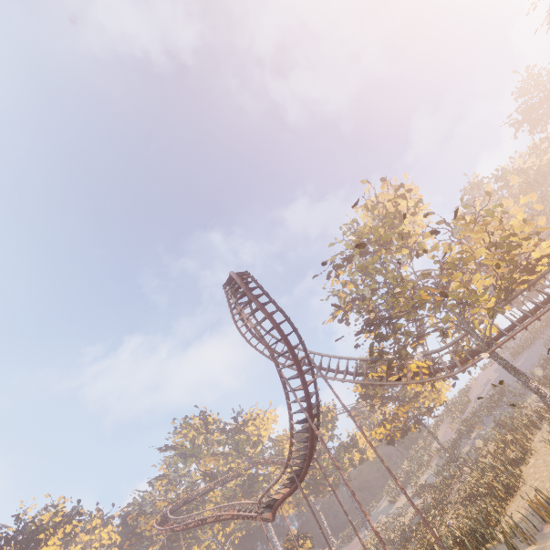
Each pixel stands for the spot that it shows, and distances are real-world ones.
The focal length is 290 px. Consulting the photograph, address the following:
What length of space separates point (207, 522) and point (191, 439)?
1557 inches

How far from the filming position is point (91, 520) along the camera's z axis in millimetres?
62763

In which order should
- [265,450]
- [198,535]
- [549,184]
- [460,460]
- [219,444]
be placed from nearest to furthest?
[460,460] → [549,184] → [198,535] → [219,444] → [265,450]

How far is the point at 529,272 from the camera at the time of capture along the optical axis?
19.2 meters

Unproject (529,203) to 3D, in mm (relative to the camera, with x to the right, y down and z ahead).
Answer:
(44177, -12281, 52062)

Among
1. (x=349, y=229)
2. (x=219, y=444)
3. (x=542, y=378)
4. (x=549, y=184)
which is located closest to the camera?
(x=349, y=229)

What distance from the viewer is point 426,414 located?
108 feet

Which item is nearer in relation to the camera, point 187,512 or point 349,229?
point 349,229

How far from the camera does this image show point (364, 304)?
2521 cm

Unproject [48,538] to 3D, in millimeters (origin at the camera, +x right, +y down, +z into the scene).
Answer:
(-35806, 41698, 44515)

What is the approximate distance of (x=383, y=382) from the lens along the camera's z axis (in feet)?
76.4

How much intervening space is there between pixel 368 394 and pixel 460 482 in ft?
41.7

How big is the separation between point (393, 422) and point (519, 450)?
13.3 metres

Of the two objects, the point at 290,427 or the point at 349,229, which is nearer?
the point at 290,427

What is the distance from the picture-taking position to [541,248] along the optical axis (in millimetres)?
18423

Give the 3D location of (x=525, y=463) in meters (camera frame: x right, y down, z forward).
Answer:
(18.11, 13.71, 21.28)

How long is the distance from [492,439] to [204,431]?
211ft

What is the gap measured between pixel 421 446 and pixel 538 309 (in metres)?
49.3

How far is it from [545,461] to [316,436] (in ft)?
49.7

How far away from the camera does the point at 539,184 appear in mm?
50978

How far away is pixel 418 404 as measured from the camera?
124 ft

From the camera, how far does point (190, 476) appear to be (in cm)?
6748
